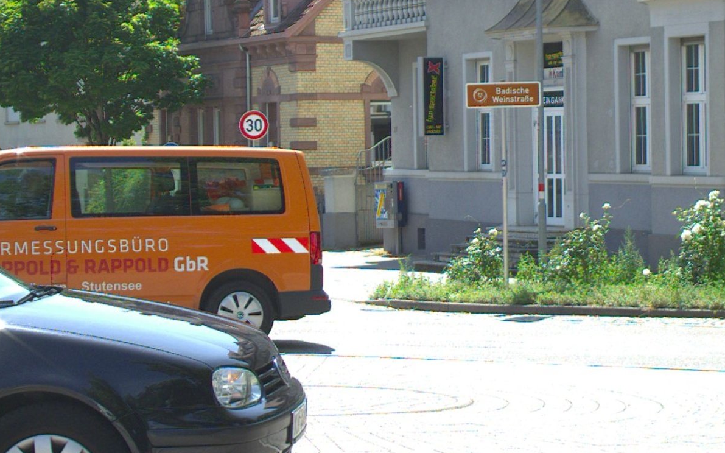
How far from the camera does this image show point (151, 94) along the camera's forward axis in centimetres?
5573

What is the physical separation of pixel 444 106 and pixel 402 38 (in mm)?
4029

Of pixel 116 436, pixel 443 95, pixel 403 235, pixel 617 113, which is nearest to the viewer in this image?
pixel 116 436

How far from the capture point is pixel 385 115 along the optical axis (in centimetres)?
5366

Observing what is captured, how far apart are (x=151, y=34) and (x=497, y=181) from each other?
53.3ft

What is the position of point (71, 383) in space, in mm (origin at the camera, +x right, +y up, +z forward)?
(-1053, -562, 7528)

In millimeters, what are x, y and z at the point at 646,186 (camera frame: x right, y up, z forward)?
(4945, 694, 36410)

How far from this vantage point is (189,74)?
56.0 meters

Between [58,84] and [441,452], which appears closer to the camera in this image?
[441,452]

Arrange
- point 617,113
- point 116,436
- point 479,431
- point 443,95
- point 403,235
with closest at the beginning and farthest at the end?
point 116,436, point 479,431, point 617,113, point 443,95, point 403,235

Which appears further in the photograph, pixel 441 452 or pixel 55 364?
pixel 441 452

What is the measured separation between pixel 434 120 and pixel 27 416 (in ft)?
127

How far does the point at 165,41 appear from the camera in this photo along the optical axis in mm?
54700

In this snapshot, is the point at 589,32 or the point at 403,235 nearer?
the point at 589,32

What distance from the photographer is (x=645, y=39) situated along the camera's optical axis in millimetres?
36322

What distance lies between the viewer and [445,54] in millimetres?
42957

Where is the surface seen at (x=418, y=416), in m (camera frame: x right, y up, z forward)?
(0.36, -1.20, 13.31)

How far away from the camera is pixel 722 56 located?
33490 mm

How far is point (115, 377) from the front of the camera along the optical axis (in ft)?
24.8

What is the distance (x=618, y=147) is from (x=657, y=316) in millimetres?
12820

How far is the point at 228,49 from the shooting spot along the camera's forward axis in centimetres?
5720

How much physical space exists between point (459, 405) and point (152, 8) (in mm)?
44617

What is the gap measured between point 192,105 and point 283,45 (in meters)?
3.20
